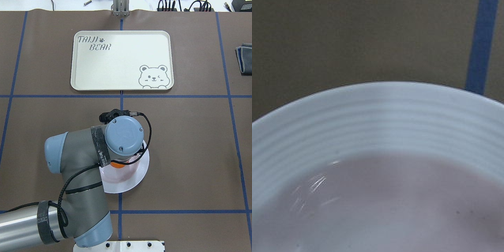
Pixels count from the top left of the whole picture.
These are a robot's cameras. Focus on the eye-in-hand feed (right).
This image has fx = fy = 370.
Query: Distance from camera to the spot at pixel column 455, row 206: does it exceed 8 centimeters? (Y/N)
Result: Y
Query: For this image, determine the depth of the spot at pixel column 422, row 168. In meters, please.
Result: About 0.161 meters from the camera.
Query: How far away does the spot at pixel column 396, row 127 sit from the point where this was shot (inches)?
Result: Looks like 6.2 inches.
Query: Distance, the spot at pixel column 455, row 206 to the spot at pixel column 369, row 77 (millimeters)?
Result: 78 millimeters or so.
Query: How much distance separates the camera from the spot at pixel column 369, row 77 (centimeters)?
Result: 19.2 centimeters or so.
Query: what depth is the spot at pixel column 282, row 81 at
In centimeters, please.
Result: The spot at pixel column 282, row 81 sits about 19.6 centimeters away.
